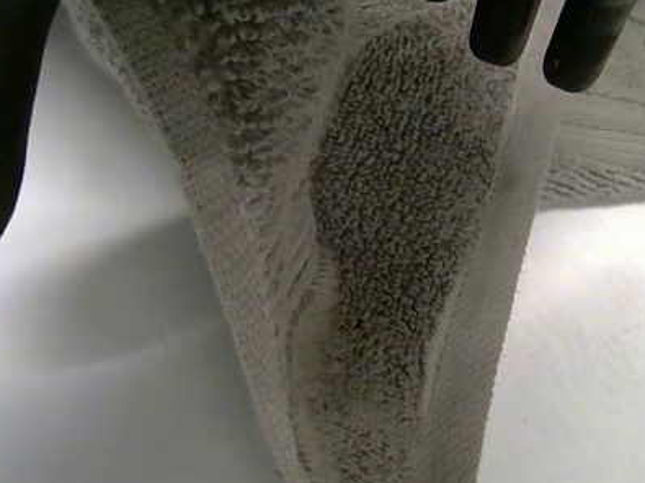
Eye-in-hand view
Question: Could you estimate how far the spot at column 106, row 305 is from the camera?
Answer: Approximately 175mm.

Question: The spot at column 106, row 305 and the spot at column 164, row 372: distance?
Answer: My estimate is 24mm.

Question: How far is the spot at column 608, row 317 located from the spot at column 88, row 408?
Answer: Roughly 170mm.

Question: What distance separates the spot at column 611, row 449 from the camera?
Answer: Its depth is about 204mm.

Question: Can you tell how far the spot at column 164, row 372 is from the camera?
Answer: Estimated at 172mm.

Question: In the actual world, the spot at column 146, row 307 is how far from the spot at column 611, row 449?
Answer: Just about 148mm.

